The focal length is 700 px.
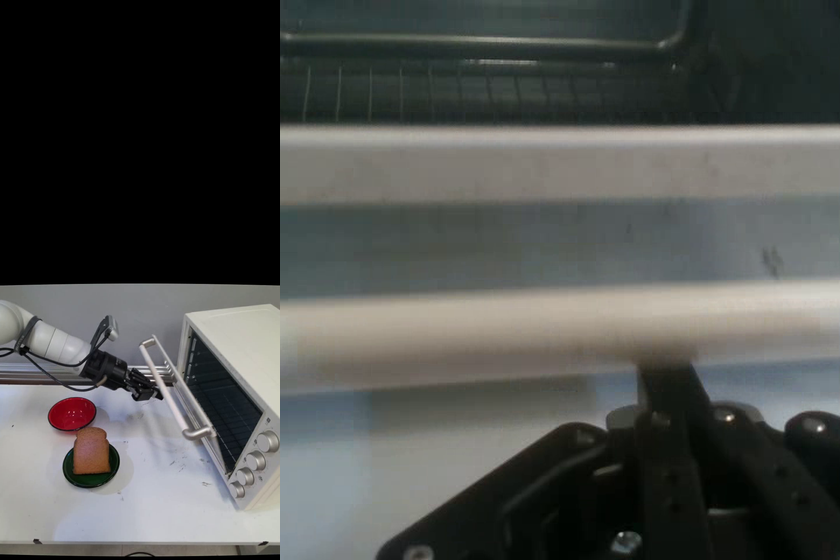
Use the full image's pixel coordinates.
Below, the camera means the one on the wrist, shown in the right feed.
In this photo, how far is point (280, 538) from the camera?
359 millimetres

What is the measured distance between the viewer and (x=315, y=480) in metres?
0.38

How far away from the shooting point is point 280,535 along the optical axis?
360 mm

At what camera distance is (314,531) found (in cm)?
36.2
